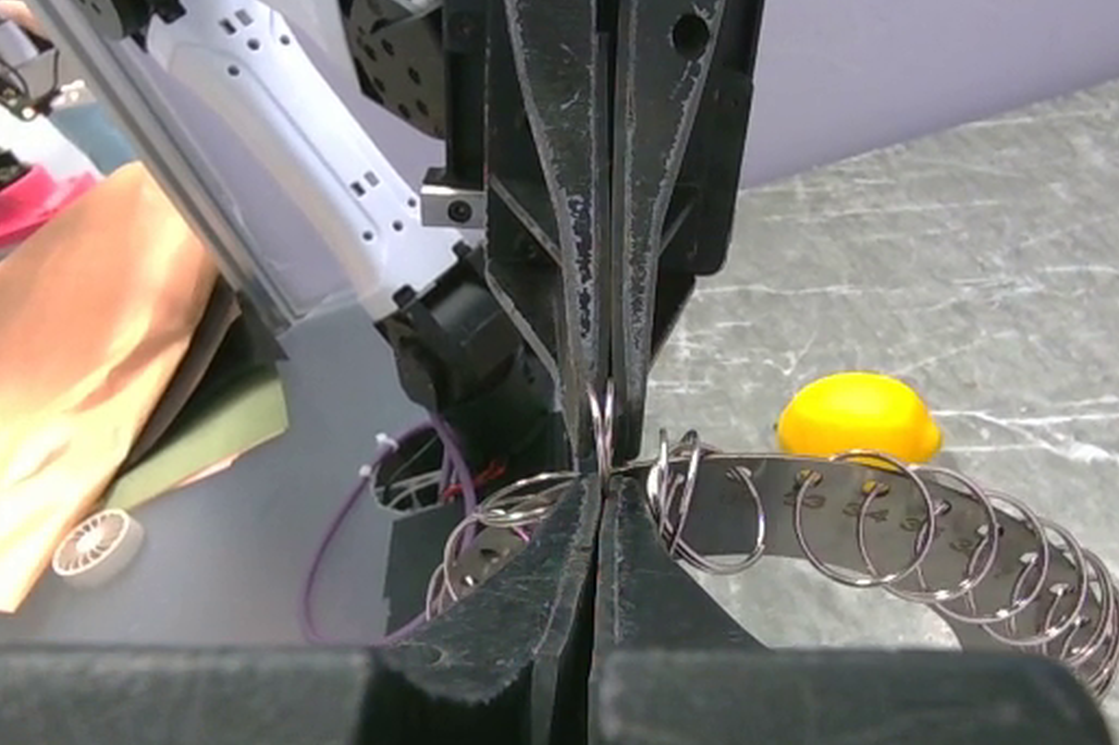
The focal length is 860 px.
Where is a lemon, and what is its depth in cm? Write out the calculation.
Location: (843, 412)
Endpoints: (785, 410), (933, 421)
Apparent size = sqrt((933 - 785)^2 + (421 - 410)^2) = 148 px
Actual size: about 8.1 cm
Depth = focal length * actual size / apparent size = 860 * 8.1 / 148 = 47.1 cm
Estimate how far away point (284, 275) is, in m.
0.83
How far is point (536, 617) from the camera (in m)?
0.09
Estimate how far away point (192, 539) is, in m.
0.64
